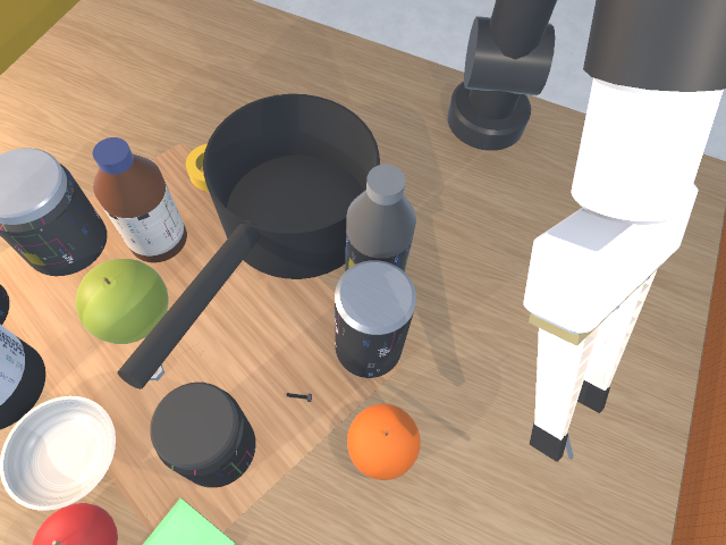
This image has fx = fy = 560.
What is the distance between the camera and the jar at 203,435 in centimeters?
41.3
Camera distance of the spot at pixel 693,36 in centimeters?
19.0
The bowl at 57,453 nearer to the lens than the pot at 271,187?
yes
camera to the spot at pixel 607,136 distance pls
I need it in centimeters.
22.4
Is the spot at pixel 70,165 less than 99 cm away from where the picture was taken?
yes
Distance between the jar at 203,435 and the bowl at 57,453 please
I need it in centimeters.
17.7
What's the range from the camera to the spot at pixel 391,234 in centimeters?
46.1
